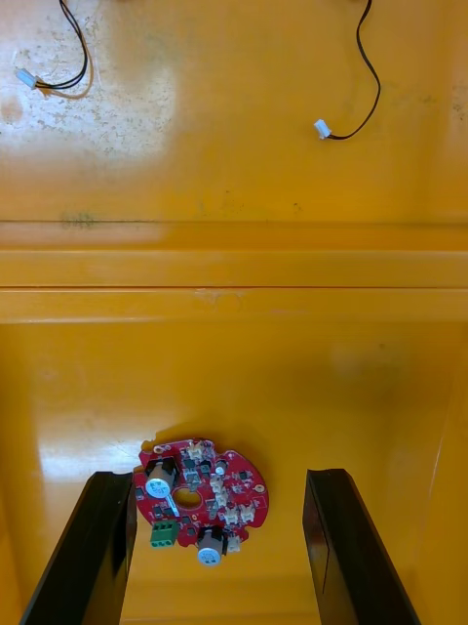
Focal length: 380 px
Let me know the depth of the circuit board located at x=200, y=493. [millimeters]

250

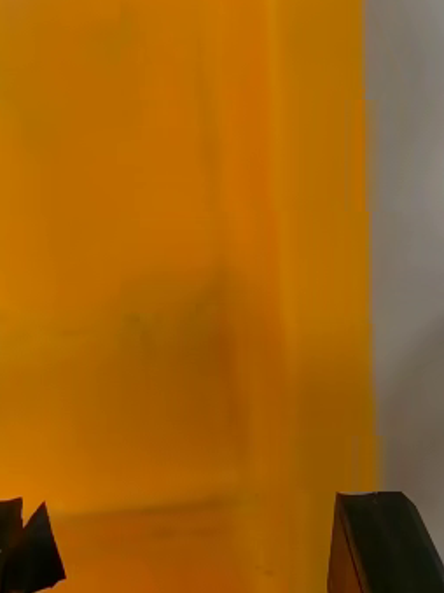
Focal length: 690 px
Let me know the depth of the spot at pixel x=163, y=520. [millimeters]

215

